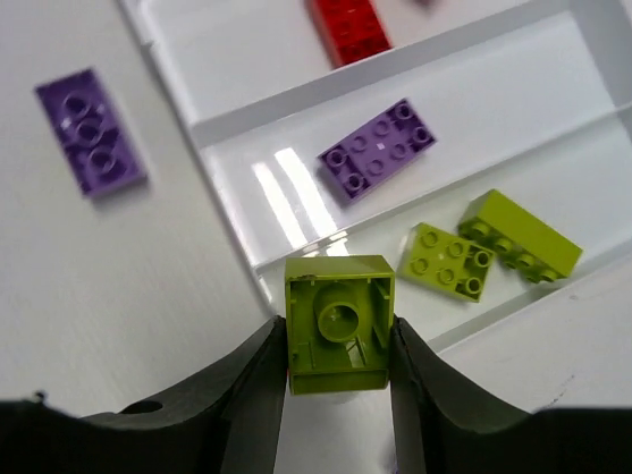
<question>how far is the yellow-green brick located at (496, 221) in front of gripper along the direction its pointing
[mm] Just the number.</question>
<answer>98</answer>
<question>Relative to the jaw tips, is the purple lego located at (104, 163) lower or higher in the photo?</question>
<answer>Higher</answer>
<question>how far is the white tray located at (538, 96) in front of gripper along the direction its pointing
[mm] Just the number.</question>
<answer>192</answer>
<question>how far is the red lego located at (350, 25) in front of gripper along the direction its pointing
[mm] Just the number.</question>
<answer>188</answer>
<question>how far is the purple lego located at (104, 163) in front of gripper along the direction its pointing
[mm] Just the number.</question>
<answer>114</answer>
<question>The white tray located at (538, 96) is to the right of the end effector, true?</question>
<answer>Yes</answer>
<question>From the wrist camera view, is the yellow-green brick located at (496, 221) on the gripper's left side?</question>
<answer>No</answer>
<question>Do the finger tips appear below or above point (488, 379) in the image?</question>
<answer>Above</answer>
